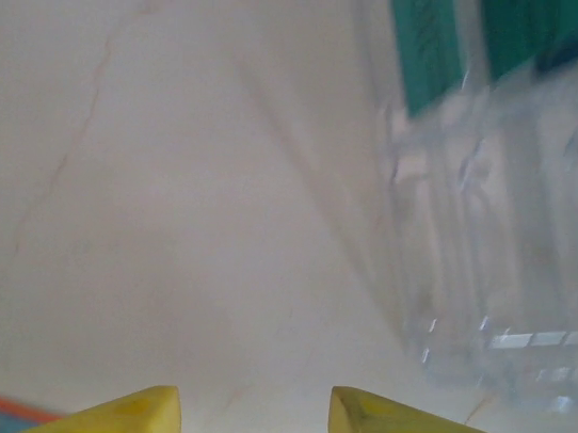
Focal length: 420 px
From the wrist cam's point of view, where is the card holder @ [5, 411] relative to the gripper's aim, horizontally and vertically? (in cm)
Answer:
left: 16.6 centimeters, then down: 14.6 centimeters
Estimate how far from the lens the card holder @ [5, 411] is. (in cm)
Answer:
27.9 centimeters
